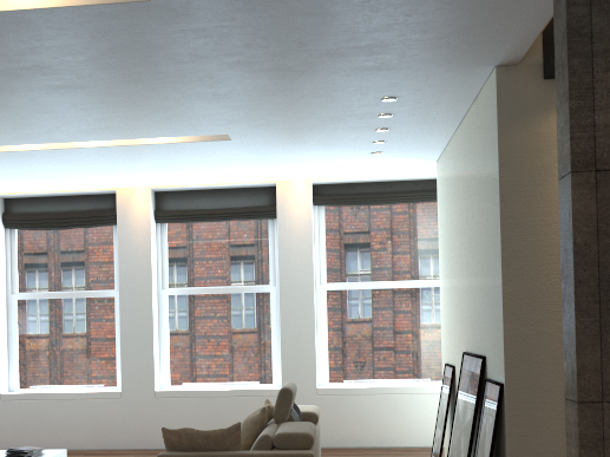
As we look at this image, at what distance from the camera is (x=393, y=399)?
38.3 feet

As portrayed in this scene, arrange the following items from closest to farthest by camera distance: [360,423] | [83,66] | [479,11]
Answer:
[479,11] < [83,66] < [360,423]

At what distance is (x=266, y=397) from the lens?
11.7m

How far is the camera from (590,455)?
15.3ft

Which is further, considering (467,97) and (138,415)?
(138,415)

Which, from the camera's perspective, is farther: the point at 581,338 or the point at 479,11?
the point at 479,11

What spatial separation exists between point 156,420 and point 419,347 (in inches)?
122

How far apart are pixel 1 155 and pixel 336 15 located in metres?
4.72

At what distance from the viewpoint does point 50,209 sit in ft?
40.3

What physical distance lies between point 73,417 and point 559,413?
6684 millimetres

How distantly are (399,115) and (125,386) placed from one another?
5.15 meters

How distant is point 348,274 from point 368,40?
6248 mm

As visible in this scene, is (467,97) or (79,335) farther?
(79,335)

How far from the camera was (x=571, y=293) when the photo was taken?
479 cm

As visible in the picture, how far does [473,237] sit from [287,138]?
77.0 inches

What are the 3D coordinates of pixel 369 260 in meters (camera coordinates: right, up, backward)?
(0.74, -0.37, -12.19)

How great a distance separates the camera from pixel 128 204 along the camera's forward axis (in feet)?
39.2

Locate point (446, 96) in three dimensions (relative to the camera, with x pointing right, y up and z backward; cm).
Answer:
(100, 93, -774)

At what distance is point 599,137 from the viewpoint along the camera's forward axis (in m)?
4.79

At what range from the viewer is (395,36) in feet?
19.9

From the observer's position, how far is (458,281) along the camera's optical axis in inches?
361

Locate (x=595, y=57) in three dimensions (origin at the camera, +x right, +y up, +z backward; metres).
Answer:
(1.25, 0.74, -4.82)

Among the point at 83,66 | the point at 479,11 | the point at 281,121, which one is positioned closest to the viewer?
the point at 479,11
